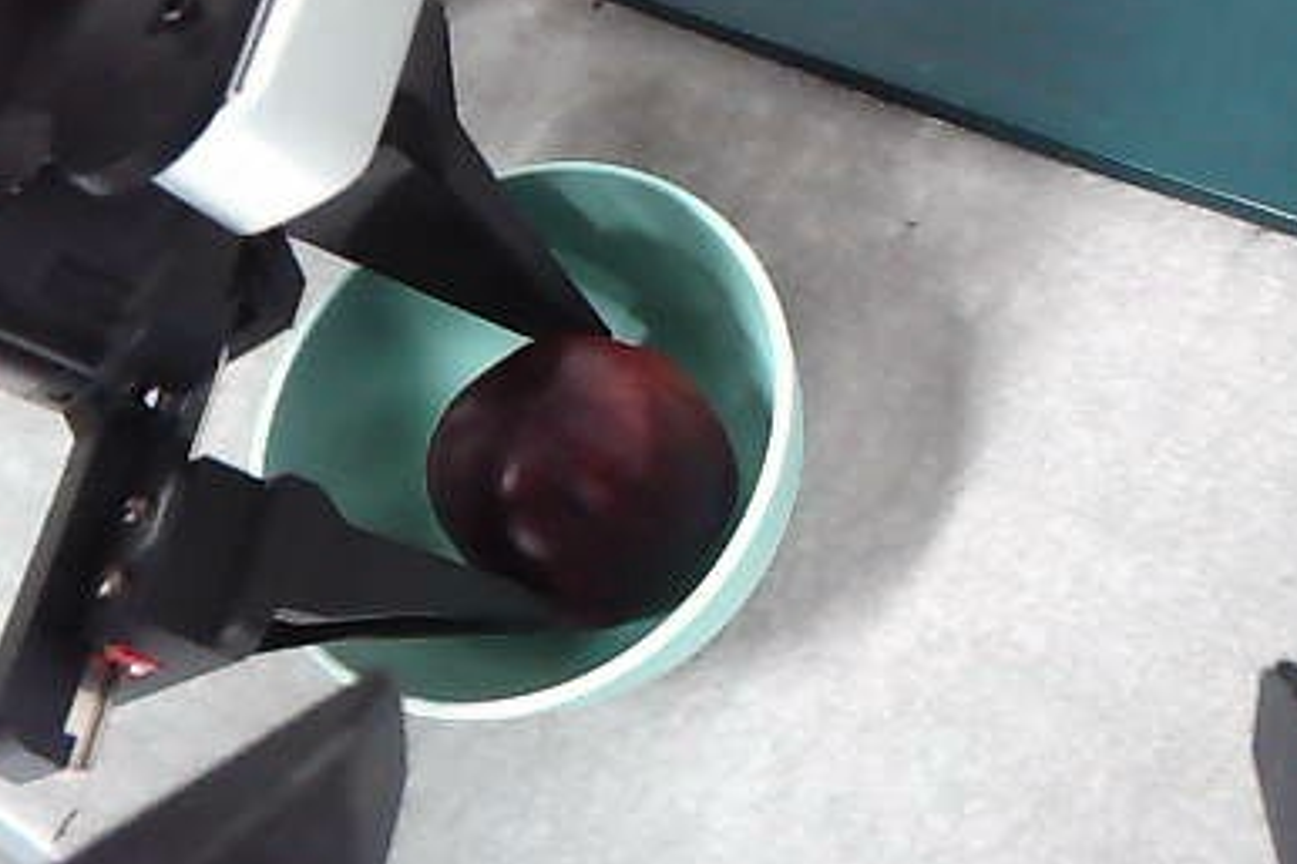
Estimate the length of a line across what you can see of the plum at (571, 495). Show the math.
Actual span ≈ 5.6 cm
Endpoints: (524, 582), (652, 349)
Apparent span = √((652 - 524)² + (582 - 349)²) = 266 px
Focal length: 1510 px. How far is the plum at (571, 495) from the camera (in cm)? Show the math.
Depth = focal length · actual span / apparent span = 1510 · 5.6 / 266 = 31.8 cm
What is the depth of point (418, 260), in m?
0.305
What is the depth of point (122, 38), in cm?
20.5
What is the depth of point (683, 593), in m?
0.324
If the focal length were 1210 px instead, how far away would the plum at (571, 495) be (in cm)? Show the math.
Depth = focal length · actual span / apparent span = 1210 · 5.6 / 266 = 25.5 cm
